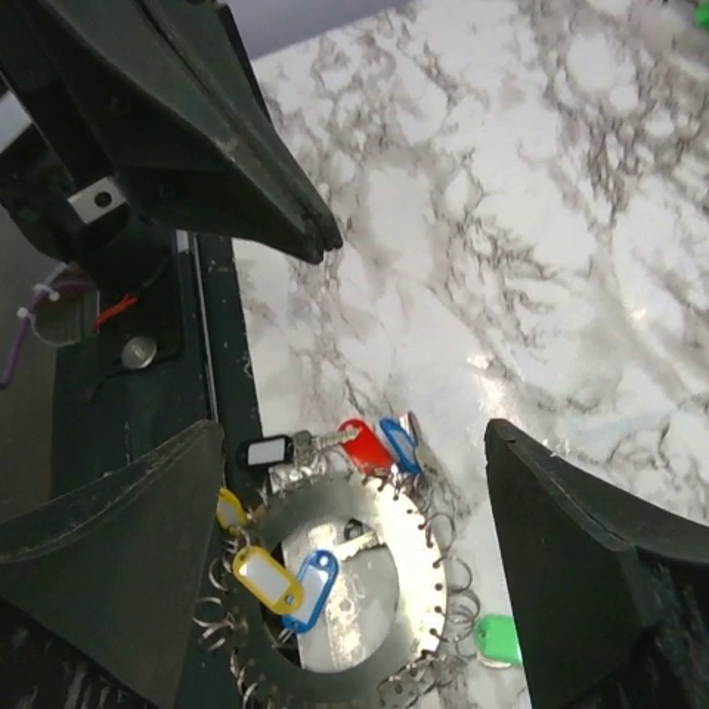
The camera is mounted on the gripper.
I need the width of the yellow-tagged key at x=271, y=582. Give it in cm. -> 2.3 cm
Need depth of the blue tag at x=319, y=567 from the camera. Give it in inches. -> 13.7 in
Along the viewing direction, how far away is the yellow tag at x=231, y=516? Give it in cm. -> 36.6 cm
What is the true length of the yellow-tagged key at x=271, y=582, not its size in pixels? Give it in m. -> 0.049 m
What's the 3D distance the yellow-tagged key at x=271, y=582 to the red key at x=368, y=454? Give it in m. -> 0.097 m
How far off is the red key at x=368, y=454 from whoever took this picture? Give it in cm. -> 37.4 cm
